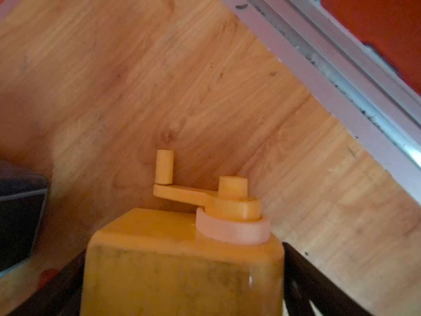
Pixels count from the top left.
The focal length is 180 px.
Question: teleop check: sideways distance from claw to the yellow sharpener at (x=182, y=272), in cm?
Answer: 0.3 cm to the left.

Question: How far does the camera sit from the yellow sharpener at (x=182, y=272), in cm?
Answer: 6.5 cm.

